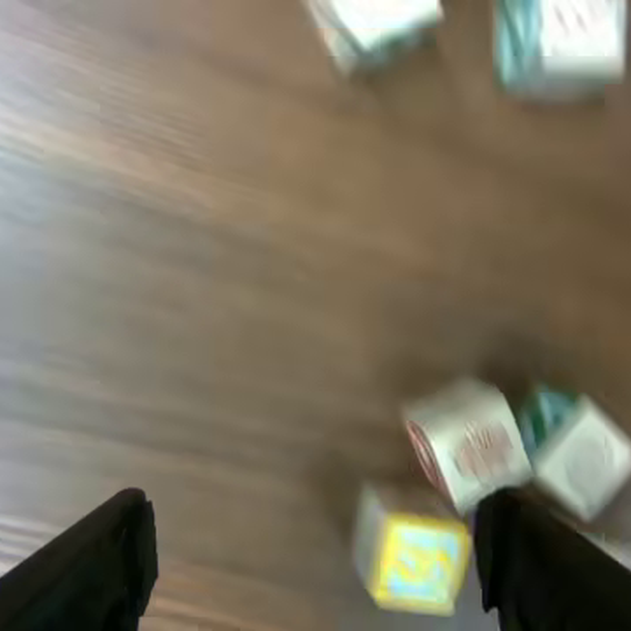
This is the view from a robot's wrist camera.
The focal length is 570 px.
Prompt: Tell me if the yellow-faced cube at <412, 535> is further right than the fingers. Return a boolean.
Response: True

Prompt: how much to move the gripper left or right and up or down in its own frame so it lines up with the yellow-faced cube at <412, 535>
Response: Right by 2.9 cm, then down by 7.3 cm

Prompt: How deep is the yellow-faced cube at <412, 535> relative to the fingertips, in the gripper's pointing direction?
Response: 6.4 cm

